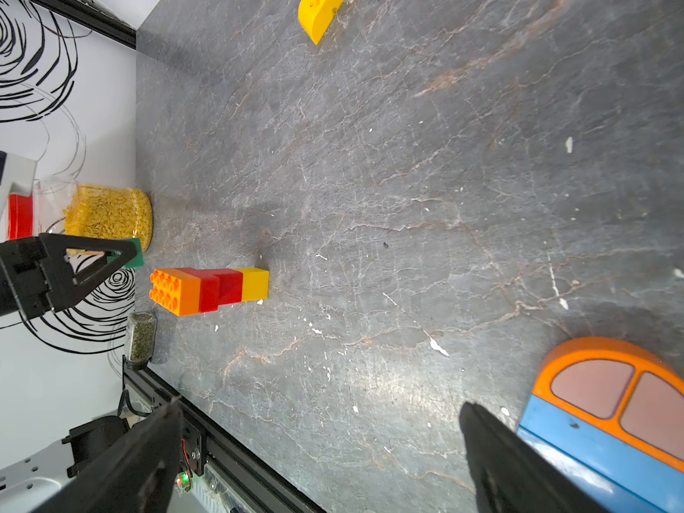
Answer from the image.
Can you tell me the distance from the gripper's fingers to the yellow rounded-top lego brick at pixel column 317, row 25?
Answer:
329 mm
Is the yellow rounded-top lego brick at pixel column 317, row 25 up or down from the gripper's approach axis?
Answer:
up
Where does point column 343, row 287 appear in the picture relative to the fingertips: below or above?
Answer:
above
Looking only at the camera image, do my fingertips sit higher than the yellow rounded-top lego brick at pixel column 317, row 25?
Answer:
no
